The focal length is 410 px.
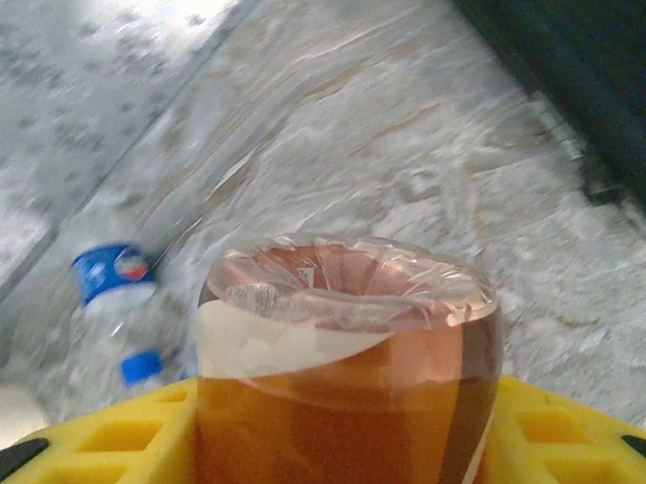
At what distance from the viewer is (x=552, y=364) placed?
19.5 centimetres

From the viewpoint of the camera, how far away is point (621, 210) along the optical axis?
0.608 feet

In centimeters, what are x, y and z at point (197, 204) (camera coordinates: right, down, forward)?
(-10.8, -3.2, 35.2)

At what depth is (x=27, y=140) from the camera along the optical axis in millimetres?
392

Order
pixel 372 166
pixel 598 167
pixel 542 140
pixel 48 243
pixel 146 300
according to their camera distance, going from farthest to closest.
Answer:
pixel 48 243
pixel 146 300
pixel 372 166
pixel 542 140
pixel 598 167

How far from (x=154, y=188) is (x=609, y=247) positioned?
1.186 ft

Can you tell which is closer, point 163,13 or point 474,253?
point 474,253

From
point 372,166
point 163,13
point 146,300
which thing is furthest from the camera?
point 146,300

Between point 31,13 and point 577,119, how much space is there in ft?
1.205

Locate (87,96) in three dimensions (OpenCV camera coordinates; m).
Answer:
(-0.219, -0.135, 0.376)

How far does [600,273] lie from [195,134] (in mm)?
320

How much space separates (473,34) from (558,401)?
221mm

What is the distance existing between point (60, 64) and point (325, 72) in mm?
230

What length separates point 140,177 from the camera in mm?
406

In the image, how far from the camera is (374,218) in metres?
0.257

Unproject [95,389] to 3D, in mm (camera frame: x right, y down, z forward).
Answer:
(-231, 150, 413)

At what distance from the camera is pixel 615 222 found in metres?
0.186

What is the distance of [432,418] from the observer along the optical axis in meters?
0.060

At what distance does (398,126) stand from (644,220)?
0.481 feet

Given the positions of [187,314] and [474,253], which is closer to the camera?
[474,253]

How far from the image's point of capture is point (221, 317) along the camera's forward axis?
0.222 feet

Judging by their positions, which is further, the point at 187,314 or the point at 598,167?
the point at 187,314

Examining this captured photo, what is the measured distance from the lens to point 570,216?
0.197m
